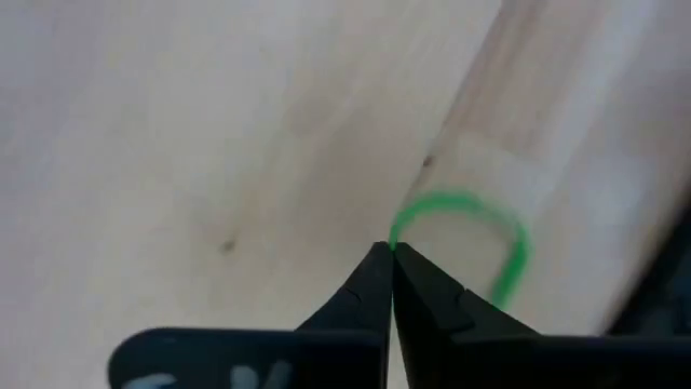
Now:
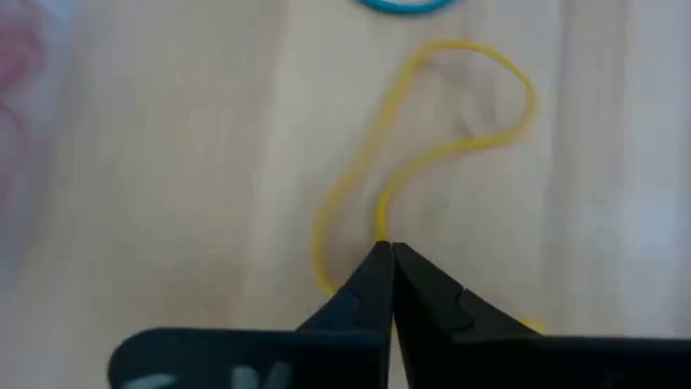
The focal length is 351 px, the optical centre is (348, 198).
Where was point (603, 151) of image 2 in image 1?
out of view
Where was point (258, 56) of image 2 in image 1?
out of view
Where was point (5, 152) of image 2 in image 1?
out of view
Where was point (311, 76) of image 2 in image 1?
out of view
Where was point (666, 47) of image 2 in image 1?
out of view
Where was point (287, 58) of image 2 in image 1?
out of view
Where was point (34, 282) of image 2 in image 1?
out of view
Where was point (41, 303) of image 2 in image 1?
out of view
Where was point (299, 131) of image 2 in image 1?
out of view
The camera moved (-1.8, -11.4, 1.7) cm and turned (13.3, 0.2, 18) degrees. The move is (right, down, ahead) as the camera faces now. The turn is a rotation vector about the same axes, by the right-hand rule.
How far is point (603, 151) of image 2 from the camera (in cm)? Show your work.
Match in image 1: out of view, so can't triangulate
Depth ≈ 11.5 cm
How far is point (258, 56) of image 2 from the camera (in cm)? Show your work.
Match in image 1: out of view, so can't triangulate
Depth ≈ 11.1 cm
